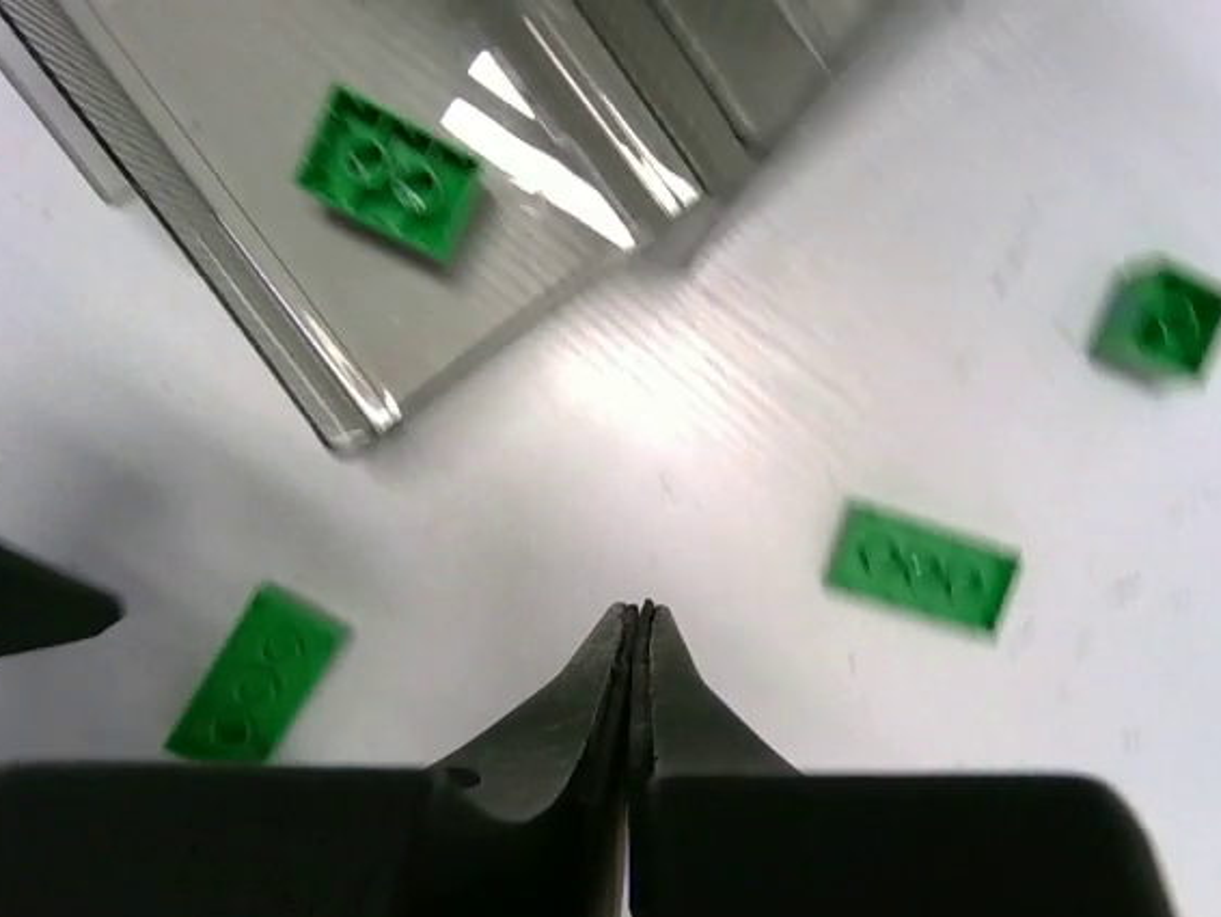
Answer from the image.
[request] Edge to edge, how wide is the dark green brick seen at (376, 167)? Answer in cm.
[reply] 3.3
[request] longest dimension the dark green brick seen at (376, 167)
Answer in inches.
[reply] 1.9
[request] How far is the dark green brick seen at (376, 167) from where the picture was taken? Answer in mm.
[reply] 246
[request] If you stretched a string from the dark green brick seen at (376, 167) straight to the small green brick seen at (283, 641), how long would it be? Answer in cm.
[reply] 15.3
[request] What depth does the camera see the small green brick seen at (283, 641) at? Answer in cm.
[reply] 27.9
